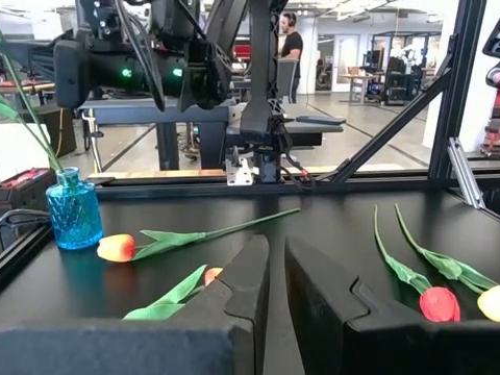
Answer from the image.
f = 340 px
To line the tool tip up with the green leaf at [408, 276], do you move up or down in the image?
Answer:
down
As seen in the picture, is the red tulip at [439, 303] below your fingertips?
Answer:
yes
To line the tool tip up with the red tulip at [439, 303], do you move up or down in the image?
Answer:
down
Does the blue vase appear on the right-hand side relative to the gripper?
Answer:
no
